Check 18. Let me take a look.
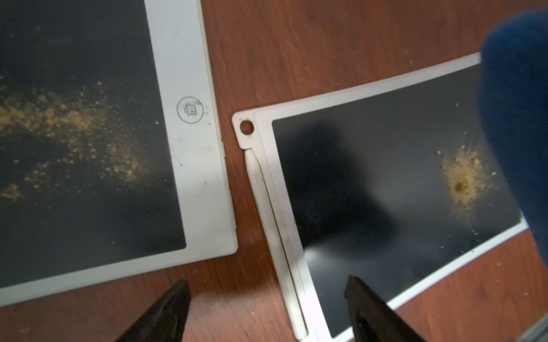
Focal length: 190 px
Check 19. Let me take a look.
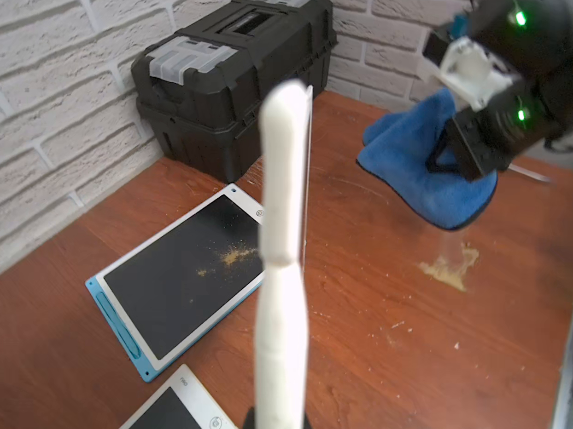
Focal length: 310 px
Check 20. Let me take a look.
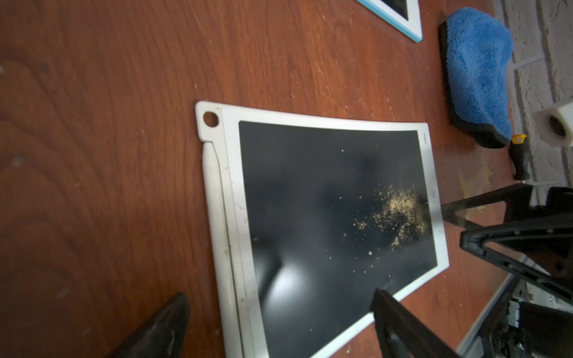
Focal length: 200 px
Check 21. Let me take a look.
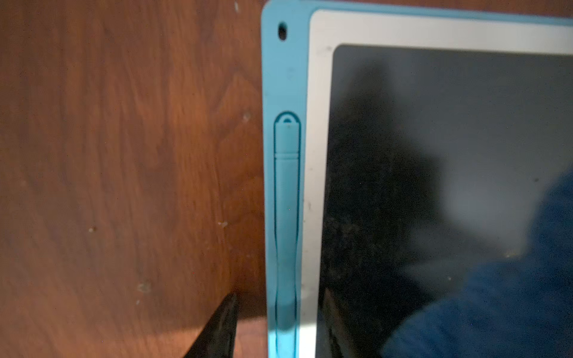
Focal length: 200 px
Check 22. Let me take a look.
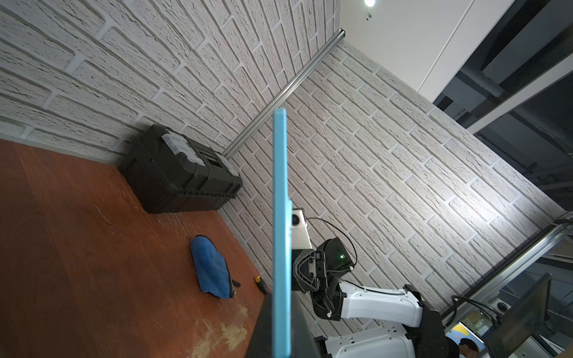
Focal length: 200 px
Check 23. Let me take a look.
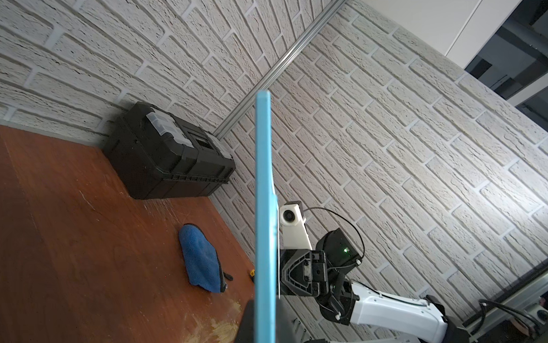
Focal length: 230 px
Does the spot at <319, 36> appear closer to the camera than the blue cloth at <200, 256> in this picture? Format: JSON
{"value": false}
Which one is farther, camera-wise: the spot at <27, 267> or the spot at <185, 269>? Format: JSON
{"value": "spot at <185, 269>"}
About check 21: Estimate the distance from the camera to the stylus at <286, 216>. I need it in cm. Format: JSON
{"value_cm": 8.4}
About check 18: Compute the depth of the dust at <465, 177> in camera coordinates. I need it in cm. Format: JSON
{"value_cm": 15.5}
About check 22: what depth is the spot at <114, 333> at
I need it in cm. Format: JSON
{"value_cm": 31.5}
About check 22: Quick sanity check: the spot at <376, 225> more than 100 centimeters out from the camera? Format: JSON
{"value": false}
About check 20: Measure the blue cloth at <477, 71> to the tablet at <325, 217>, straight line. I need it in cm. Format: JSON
{"value_cm": 32.1}
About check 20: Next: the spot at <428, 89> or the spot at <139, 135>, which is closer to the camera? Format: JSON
{"value": "spot at <139, 135>"}
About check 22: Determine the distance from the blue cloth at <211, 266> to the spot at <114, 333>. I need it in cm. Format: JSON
{"value_cm": 23.4}
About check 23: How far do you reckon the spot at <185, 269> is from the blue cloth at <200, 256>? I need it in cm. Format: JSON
{"value_cm": 4.3}
